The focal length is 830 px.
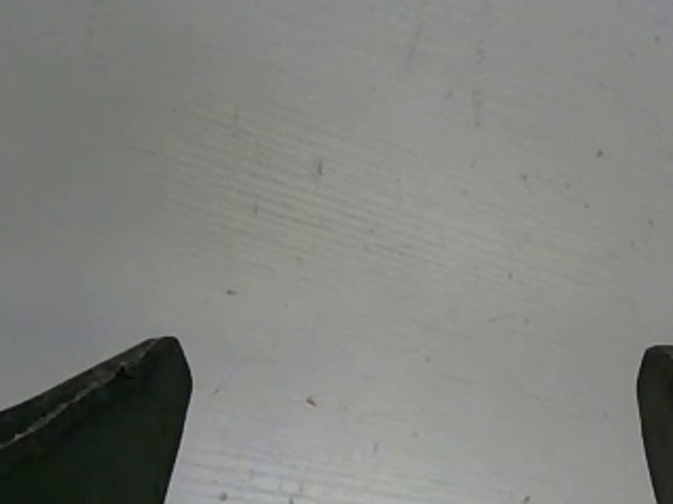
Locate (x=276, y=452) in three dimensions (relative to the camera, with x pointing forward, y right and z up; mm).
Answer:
(291, -20, -69)

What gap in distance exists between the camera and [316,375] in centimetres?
29.4

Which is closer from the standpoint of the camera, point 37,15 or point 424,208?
point 37,15

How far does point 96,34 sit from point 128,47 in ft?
0.033

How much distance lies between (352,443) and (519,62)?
154 mm

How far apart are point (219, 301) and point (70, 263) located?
48 mm

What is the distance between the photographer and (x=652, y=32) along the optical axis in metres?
0.323

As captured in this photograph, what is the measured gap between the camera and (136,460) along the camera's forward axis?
13.2 cm

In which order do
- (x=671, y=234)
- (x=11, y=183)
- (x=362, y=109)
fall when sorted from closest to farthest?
(x=11, y=183)
(x=362, y=109)
(x=671, y=234)

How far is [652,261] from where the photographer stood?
32.5 centimetres

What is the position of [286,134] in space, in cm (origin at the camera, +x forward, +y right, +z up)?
(29.0, -1.6, 4.0)

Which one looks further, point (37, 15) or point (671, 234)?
point (671, 234)

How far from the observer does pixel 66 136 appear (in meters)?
0.275

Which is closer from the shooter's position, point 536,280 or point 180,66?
point 180,66

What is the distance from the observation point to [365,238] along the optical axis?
0.975ft

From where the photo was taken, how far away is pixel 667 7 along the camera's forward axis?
32.4cm

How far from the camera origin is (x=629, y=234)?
1.057 ft

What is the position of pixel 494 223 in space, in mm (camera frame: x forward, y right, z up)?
(308, 60, 11)

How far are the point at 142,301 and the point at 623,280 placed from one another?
0.597 ft

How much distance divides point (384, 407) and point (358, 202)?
7.4 centimetres

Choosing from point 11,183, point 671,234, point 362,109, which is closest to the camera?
point 11,183

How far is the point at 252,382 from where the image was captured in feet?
0.948

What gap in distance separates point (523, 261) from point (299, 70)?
0.108 m
